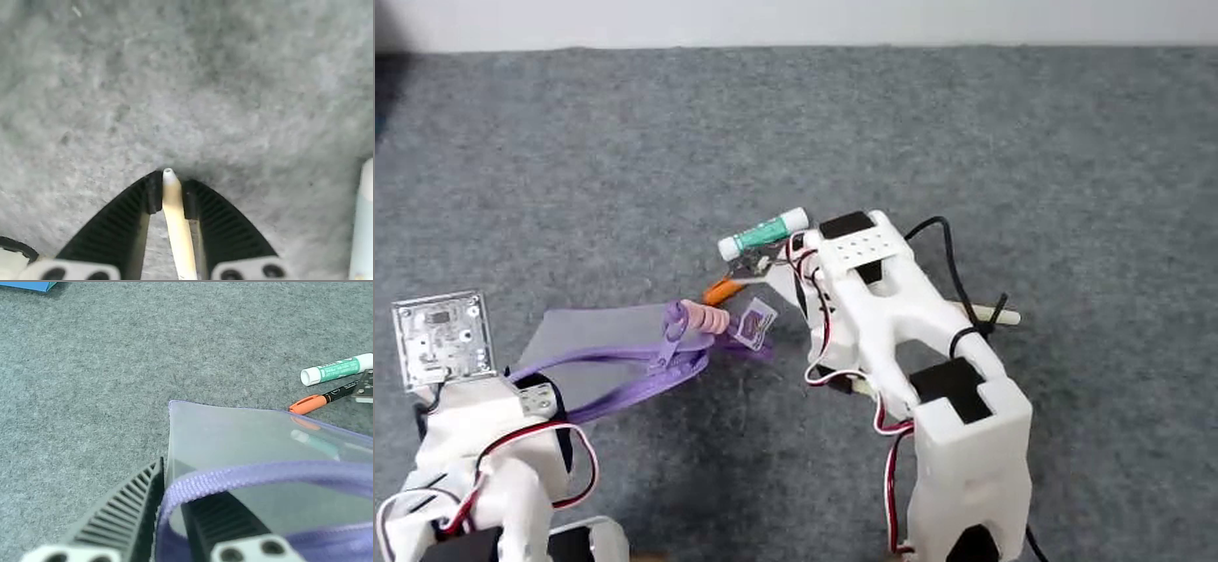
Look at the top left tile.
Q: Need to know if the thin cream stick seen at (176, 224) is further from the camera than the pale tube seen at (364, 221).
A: yep
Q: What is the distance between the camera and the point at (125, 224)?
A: approx. 9.5 centimetres
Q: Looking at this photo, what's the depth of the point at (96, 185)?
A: approx. 13.2 centimetres
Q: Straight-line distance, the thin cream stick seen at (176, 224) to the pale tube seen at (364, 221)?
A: approx. 7.8 centimetres
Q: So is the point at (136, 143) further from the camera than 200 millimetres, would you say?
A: nope
